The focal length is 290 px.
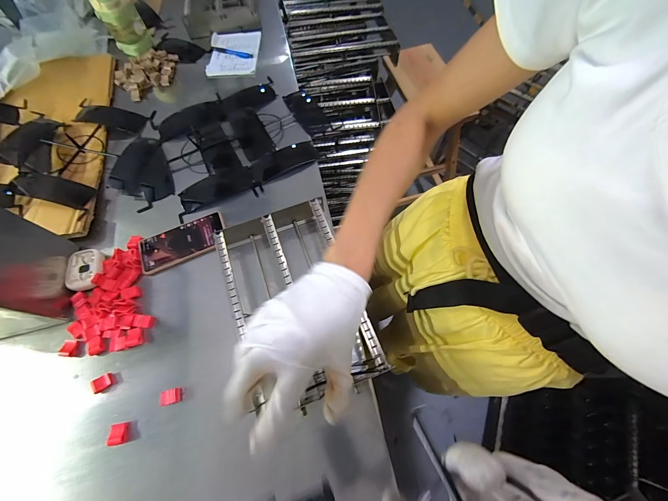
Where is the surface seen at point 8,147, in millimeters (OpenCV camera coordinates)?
(-702, -222, 616)

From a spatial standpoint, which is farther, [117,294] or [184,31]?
[184,31]

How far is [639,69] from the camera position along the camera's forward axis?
140mm

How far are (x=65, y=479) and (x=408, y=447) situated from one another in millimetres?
1021

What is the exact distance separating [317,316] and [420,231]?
0.263 meters

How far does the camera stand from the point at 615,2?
0.152 m

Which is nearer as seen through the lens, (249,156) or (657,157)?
(657,157)

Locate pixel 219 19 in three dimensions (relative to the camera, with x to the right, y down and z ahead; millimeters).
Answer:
(-319, -645, 797)

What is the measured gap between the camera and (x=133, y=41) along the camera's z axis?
780 millimetres

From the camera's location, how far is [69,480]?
0.409m

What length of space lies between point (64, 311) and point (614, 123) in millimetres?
729

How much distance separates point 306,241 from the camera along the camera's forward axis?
54.4 cm

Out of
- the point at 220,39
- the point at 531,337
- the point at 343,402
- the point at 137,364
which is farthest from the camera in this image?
the point at 220,39

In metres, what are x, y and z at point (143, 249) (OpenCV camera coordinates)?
(-0.362, -0.002, 0.543)

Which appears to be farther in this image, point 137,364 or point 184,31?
point 184,31

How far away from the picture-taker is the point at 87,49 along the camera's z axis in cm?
79.7

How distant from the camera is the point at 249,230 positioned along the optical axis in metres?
0.532

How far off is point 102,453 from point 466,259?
1.914 feet

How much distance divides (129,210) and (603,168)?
71.6 cm

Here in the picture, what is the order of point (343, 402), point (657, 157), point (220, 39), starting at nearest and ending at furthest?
point (657, 157), point (343, 402), point (220, 39)

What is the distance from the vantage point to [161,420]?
44.0 cm

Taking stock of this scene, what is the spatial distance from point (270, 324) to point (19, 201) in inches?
26.66

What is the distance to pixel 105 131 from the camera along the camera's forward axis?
670 millimetres
